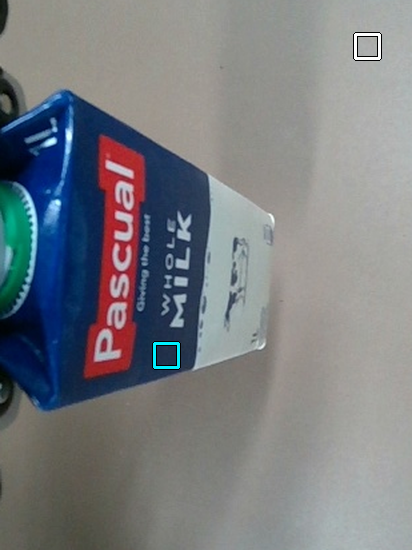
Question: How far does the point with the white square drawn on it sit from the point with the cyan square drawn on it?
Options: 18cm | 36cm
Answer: 36cm

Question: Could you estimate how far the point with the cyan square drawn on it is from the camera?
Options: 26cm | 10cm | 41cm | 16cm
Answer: 16cm

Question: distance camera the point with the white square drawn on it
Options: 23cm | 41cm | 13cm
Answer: 41cm

